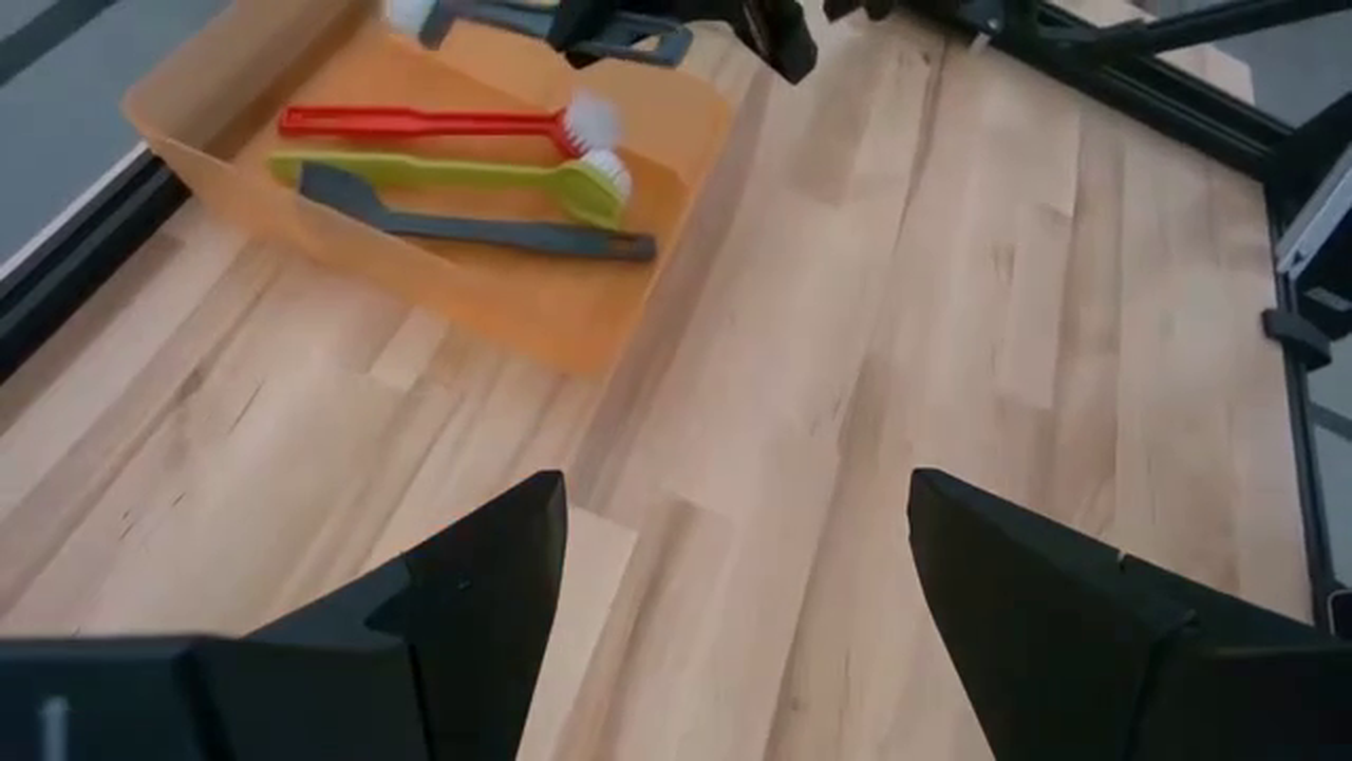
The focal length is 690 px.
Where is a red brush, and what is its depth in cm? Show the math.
Pixel: (579, 127)
Opposite edges: (318, 137), (615, 124)
Span in the image = sqrt((615 - 318)^2 + (137 - 124)^2) = 297 px
True span ≈ 17.4 cm
Distance from the camera = focal length * true span / span in the image = 690 * 17.4 / 297 = 40.4 cm
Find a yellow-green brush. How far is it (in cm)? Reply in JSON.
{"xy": [588, 182], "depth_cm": 39.4}
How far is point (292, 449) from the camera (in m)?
0.33
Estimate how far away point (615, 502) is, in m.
0.35
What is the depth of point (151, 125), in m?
0.32
